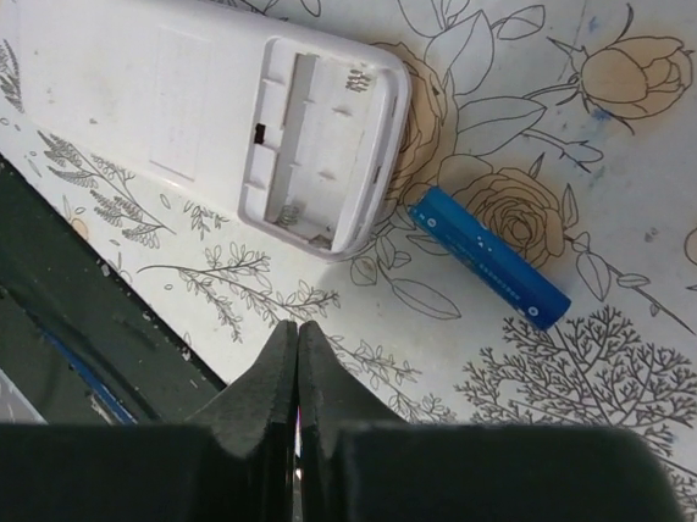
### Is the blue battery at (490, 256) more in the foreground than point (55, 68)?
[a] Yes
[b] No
a

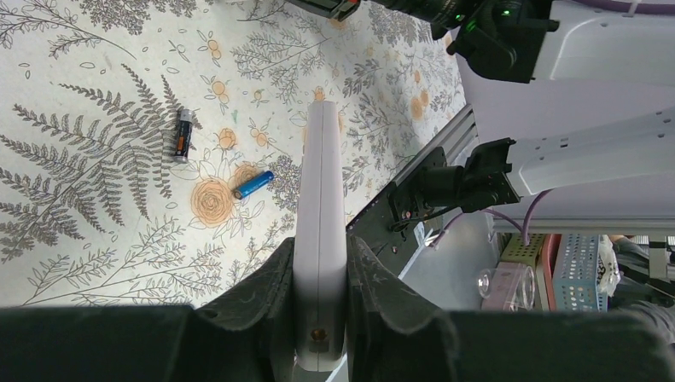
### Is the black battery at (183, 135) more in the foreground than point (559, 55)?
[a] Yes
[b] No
a

